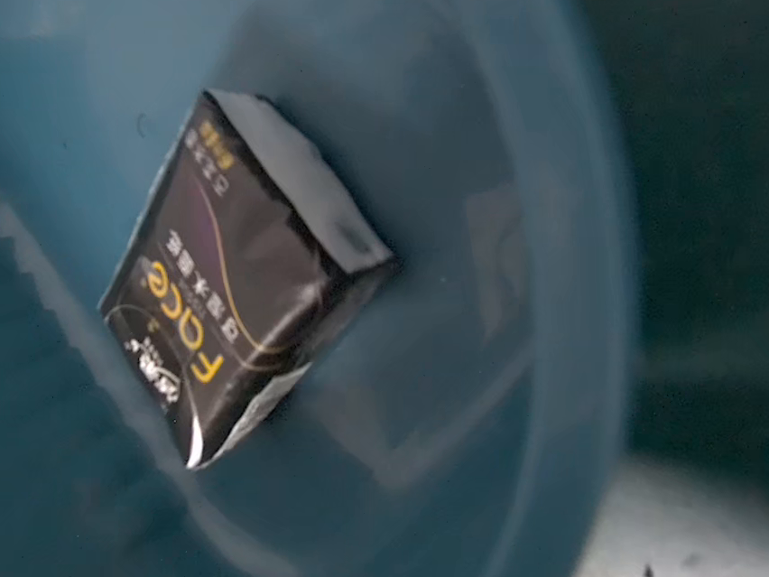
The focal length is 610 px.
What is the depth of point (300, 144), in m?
0.118
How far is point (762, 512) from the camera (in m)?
0.092
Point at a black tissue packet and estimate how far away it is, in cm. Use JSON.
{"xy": [254, 264], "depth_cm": 10.8}
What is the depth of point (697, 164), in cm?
9.0
